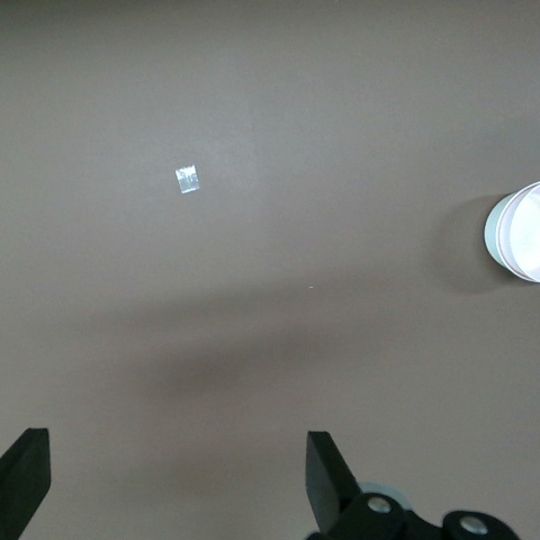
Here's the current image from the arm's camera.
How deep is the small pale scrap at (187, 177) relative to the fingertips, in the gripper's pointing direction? 0.395 meters
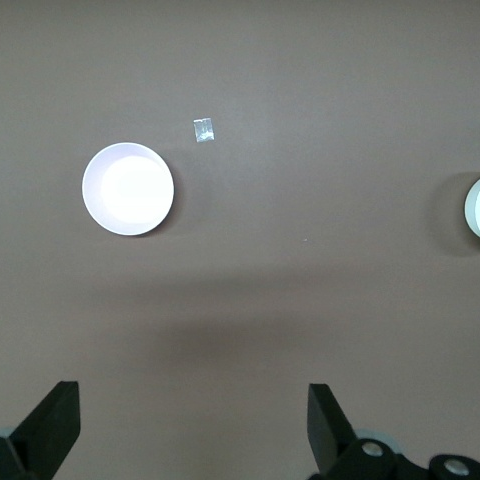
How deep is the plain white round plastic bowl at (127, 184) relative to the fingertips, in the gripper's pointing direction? 0.384 meters
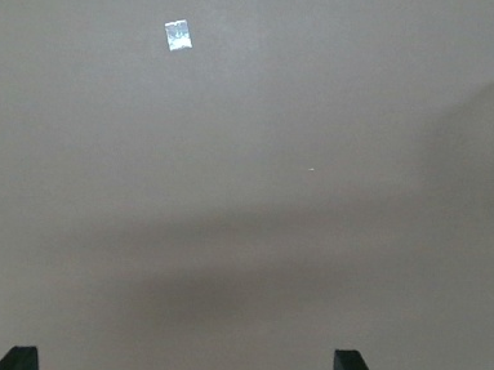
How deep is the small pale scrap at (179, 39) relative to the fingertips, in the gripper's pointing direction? 0.397 meters
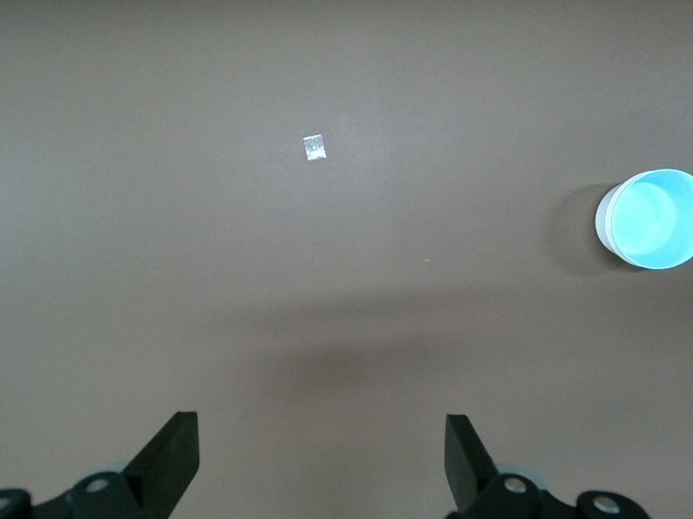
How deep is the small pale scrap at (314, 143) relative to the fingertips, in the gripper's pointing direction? 0.395 meters
